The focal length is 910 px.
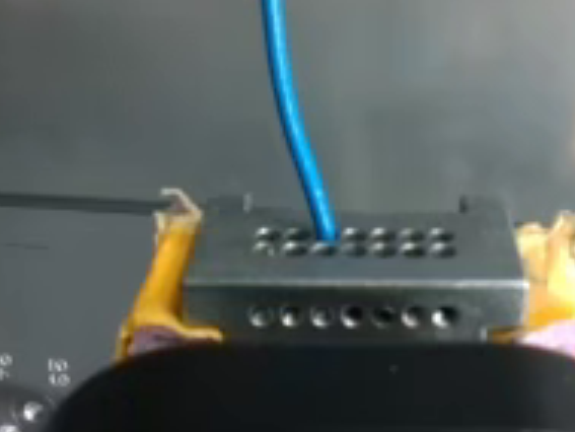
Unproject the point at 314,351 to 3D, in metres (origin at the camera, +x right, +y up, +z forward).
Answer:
(0.003, -0.013, 0.089)

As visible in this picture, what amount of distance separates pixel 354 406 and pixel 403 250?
0.04 metres

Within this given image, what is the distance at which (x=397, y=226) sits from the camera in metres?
0.12

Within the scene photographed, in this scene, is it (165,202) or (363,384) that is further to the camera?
(165,202)

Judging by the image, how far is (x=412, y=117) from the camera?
0.780 ft

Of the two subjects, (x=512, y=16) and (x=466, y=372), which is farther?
(x=512, y=16)

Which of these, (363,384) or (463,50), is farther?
(463,50)

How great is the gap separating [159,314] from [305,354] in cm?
2.9

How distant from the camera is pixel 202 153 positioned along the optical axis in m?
0.26

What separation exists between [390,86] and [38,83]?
106mm

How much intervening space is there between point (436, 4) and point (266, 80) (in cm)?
5.1

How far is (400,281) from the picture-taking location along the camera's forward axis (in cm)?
10.8

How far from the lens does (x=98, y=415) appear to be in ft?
0.27

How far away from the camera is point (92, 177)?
27.5 cm

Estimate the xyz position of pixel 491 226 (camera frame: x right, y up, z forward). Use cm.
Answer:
(2.7, -0.1, 11.8)

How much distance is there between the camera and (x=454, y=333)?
0.362 ft

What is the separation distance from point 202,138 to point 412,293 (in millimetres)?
161

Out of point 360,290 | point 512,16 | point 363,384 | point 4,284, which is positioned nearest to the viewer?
point 363,384

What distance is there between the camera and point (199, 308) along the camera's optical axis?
0.11m

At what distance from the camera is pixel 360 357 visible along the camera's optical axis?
0.09m

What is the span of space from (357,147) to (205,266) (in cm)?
13.7

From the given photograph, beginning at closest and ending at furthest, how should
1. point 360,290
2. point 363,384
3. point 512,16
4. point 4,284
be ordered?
point 363,384 → point 360,290 → point 512,16 → point 4,284

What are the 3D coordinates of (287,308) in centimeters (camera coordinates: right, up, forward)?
(0.0, -1.1, 11.1)
